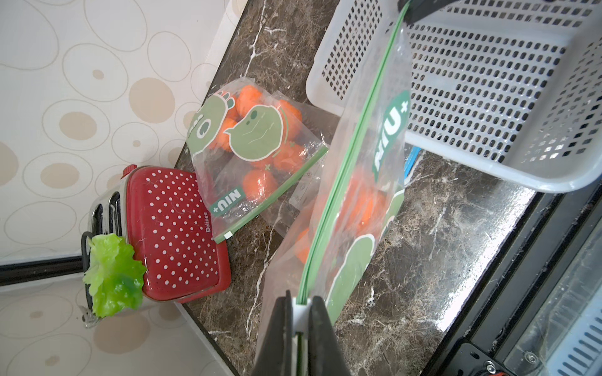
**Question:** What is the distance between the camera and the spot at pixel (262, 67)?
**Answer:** 20.7 inches

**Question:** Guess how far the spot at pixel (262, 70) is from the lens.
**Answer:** 20.7 inches

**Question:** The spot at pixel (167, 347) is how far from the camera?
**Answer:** 19.7 inches

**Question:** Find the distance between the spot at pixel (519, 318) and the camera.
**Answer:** 11.3 inches

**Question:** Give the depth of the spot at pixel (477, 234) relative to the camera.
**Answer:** 12.4 inches

